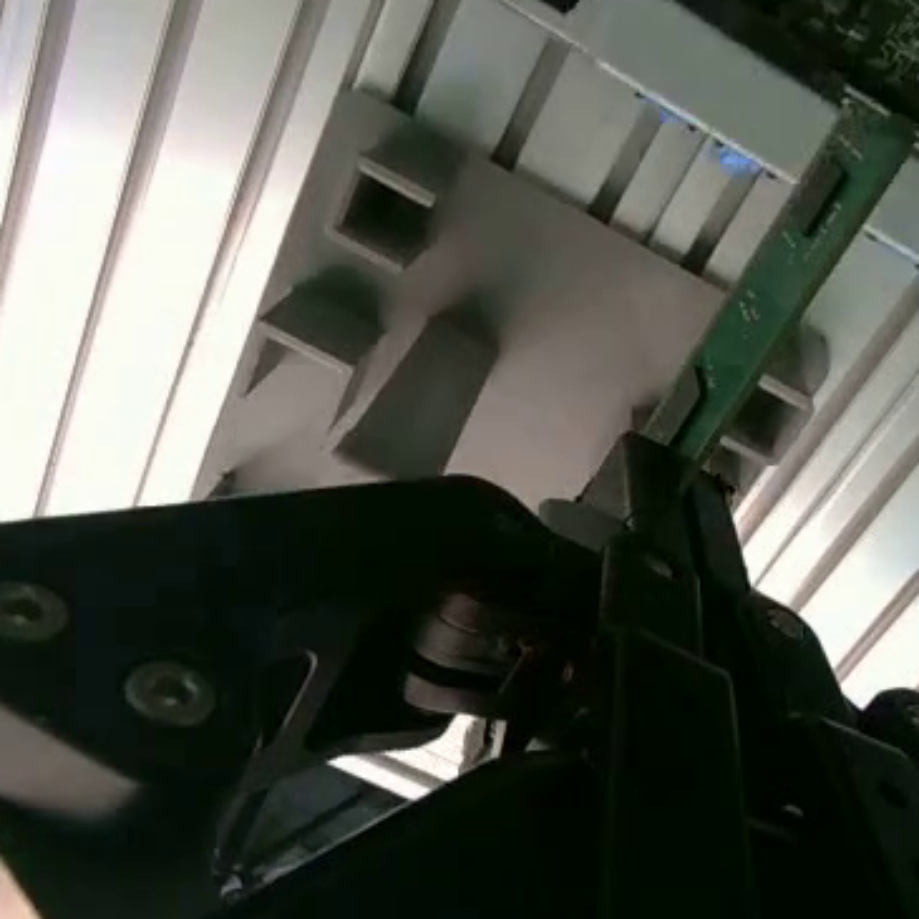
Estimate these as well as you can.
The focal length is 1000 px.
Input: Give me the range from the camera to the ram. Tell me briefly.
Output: The ram has a depth from the camera of 16.4 centimetres.
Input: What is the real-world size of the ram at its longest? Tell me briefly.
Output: Physically, the ram is about 6.2 centimetres in length.
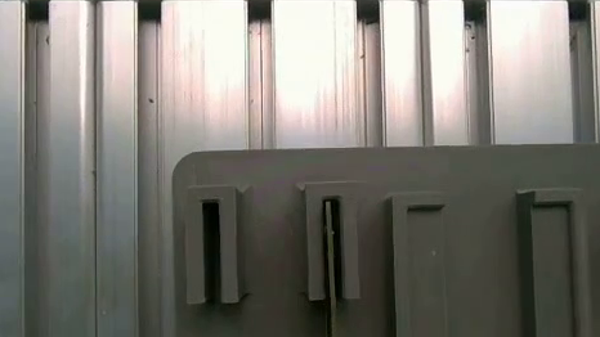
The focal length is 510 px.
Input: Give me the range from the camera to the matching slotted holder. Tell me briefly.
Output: The matching slotted holder has a depth from the camera of 16.2 centimetres.
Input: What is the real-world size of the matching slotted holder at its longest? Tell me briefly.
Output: Physically, the matching slotted holder is about 3.7 centimetres in length.
